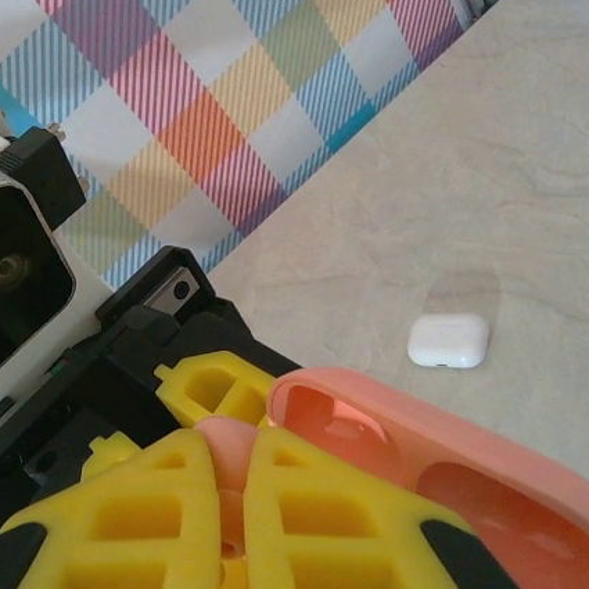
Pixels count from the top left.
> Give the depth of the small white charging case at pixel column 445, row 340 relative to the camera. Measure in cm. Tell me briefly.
About 42 cm.
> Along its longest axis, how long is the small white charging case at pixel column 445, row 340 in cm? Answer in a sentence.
I'd say 6 cm.
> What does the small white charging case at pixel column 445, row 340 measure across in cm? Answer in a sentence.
It measures about 4 cm.
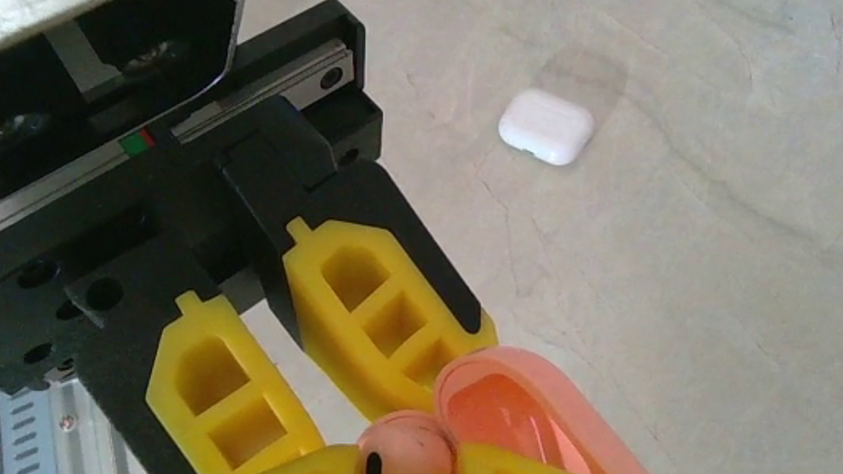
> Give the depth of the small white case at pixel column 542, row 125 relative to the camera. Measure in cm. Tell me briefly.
About 42 cm.
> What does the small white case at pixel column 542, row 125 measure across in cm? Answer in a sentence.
It measures about 6 cm.
